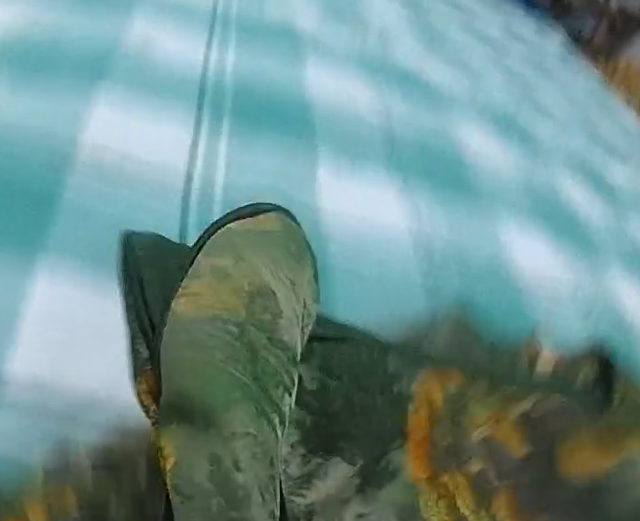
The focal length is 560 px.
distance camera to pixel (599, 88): 134.3 cm.
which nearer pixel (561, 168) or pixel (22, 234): Pixel (22, 234).
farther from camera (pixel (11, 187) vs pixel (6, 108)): Pixel (6, 108).
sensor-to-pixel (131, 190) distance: 33.3 cm.
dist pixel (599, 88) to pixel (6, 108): 144.3 cm.
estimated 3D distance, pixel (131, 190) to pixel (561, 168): 60.4 cm.
